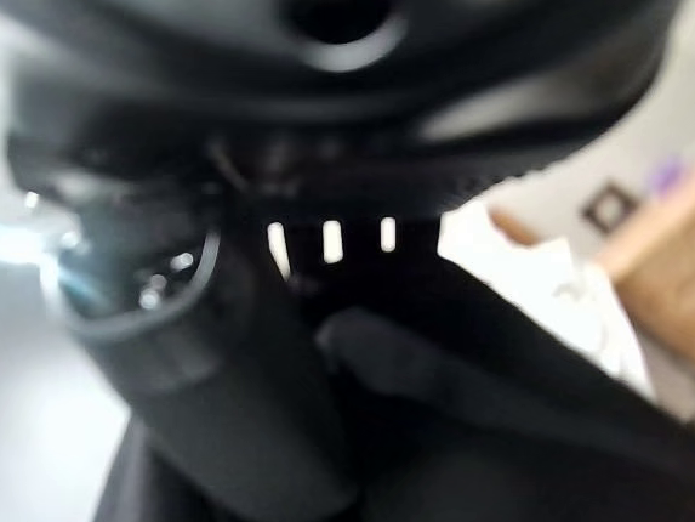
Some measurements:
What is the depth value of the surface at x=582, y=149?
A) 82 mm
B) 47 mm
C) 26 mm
A
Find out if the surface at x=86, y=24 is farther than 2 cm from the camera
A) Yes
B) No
A
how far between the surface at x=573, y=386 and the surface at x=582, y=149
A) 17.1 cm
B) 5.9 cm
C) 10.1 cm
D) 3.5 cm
B
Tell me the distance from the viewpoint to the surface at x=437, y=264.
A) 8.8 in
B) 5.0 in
B
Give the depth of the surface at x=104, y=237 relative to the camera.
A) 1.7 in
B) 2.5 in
B
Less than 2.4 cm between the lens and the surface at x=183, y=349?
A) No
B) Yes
A
